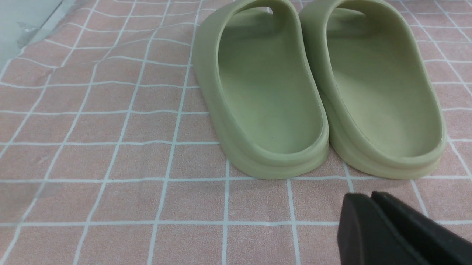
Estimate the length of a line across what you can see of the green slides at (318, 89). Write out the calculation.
True span ≈ 20.1 cm
Edge pixels: (201, 89), (433, 89)
Span in the image = 433 - 201 = 232 px
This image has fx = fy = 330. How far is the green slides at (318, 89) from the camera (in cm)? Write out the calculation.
Depth = focal length · true span / span in the image = 330 · 20.1 / 232 = 28.6 cm
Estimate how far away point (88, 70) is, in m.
0.363
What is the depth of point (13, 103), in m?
0.330
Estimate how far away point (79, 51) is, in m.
0.396
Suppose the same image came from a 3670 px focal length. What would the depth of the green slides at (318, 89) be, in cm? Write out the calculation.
Depth = focal length · true span / span in the image = 3670 · 20.1 / 232 = 318.0 cm
